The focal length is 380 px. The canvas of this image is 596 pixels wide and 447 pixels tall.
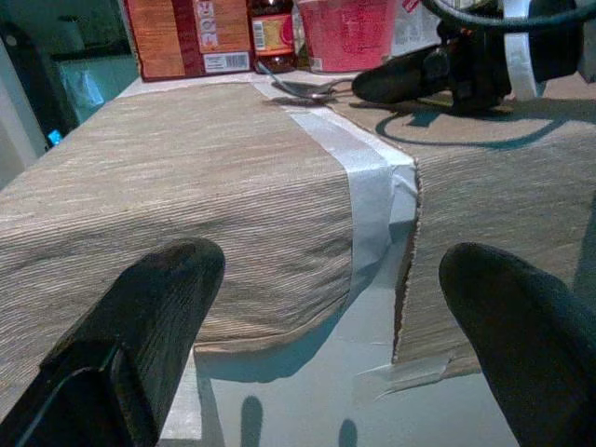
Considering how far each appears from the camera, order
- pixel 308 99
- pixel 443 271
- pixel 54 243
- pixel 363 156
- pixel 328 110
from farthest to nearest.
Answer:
pixel 308 99 > pixel 328 110 > pixel 363 156 > pixel 54 243 > pixel 443 271

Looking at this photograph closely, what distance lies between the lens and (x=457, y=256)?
0.317 feet

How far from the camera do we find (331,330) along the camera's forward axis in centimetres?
25.2

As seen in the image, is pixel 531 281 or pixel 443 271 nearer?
pixel 531 281

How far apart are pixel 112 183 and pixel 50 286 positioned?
57 millimetres

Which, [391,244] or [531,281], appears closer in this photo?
[531,281]

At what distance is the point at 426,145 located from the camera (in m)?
0.205

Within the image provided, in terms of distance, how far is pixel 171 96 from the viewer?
15.98 inches

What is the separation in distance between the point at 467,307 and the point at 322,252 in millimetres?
104

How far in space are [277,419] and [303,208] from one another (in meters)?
0.193

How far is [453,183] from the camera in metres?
0.198

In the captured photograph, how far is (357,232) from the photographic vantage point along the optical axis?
0.196 meters

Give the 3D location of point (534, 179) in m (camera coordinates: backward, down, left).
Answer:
(-0.209, -0.024, -0.129)

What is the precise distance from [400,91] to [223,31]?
0.349 meters

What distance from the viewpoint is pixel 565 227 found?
9.27 inches

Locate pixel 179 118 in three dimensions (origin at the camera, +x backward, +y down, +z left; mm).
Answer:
(-315, -87, 103)

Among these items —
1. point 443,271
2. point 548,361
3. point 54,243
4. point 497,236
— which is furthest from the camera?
point 497,236

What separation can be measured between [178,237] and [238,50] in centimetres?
43.5

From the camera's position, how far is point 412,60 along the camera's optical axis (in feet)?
0.795

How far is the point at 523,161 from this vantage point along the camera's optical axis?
20.2 centimetres

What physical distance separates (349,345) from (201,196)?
156 millimetres

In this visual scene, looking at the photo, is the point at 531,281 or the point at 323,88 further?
the point at 323,88

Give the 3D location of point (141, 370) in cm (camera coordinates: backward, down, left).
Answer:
(-6.1, 2.4, 2.6)
